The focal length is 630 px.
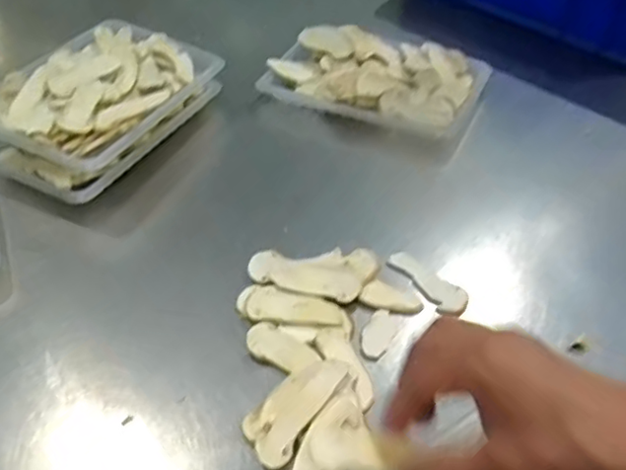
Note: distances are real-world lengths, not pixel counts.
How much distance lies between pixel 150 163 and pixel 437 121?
27.1 centimetres

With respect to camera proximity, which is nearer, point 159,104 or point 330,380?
point 330,380

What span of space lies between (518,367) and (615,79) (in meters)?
0.58

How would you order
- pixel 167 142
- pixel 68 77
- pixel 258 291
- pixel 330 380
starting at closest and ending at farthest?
pixel 330 380 < pixel 258 291 < pixel 68 77 < pixel 167 142

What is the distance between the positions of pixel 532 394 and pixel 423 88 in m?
0.42

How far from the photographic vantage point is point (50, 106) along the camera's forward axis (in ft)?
1.74

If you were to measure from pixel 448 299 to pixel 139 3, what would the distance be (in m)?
0.73

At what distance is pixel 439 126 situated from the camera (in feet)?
1.88

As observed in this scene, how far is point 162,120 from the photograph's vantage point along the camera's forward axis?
0.59 m

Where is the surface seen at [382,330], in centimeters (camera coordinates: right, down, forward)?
(4.8, 6.7, 44.2)

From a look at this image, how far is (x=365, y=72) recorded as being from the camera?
651mm

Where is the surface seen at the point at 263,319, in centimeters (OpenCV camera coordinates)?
(-3.5, 5.9, 44.0)

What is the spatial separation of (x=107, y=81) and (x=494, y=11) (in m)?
0.48

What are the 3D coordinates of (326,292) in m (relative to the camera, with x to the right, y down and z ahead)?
(0.010, 0.042, 0.460)

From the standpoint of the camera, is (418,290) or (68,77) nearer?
(418,290)

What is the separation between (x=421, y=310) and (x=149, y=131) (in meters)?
0.30

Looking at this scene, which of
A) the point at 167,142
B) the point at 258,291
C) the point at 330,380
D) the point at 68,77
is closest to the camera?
the point at 330,380

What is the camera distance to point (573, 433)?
0.26 metres

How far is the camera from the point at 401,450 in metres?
0.31

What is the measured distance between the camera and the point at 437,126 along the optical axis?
0.57 metres

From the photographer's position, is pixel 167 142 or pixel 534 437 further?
pixel 167 142

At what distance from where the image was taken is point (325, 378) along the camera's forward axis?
39.4 centimetres

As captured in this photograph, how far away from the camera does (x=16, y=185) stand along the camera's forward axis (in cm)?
54.3
